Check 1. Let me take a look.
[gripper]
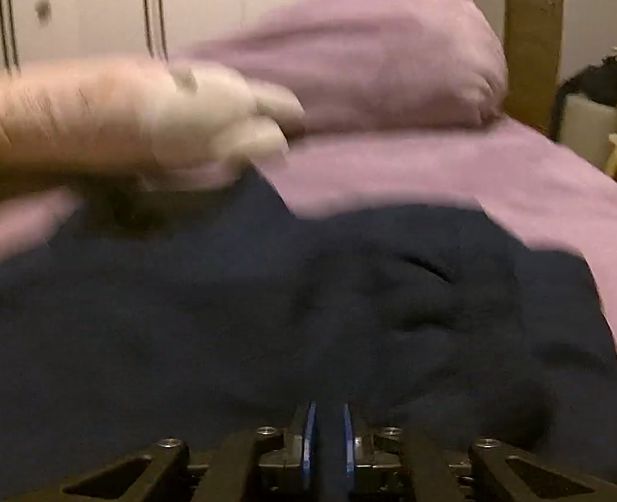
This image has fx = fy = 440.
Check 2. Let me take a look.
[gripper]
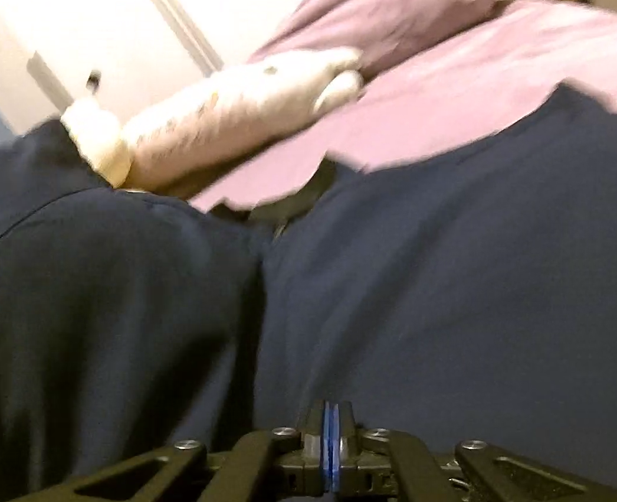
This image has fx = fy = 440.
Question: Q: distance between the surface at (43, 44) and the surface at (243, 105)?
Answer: 78.4 in

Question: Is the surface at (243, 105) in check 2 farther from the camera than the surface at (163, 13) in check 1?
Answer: no

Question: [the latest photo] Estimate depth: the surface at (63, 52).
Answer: 75.9 in

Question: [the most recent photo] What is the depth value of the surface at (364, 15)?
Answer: 28.8 in

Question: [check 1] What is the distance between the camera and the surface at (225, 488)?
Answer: 2.7 in

